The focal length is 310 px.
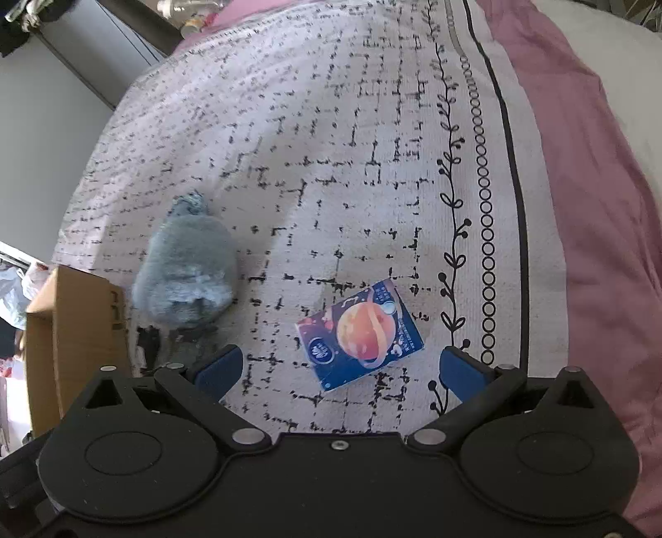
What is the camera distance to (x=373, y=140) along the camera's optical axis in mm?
255

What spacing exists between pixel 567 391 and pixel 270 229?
0.767 feet

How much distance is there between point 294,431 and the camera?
0.20m

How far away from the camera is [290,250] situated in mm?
241

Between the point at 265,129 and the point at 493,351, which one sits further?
the point at 265,129

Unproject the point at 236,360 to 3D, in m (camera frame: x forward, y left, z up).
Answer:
(0.118, 0.042, -0.036)

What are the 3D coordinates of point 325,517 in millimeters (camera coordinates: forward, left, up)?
(37, 2, -38)

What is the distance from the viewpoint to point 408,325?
0.18 m

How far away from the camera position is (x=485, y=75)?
0.25 meters

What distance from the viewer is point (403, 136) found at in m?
0.25

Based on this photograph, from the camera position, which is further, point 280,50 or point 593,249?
point 280,50

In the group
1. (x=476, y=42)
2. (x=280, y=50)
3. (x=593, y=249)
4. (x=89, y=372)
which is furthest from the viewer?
(x=280, y=50)

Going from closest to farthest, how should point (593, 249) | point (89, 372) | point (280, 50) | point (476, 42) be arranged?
1. point (593, 249)
2. point (89, 372)
3. point (476, 42)
4. point (280, 50)

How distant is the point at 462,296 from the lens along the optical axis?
201 millimetres

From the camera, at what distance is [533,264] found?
0.630ft

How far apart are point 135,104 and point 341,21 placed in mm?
437

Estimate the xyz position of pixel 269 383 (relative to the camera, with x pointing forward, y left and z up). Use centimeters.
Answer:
(21.4, 5.3, -8.2)

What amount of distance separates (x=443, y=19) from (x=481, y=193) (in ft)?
1.00

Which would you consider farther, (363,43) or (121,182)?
(121,182)

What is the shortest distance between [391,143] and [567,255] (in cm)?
17.1

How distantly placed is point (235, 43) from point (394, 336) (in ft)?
1.81

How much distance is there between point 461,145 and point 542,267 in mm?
121

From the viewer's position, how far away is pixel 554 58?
8.46 inches
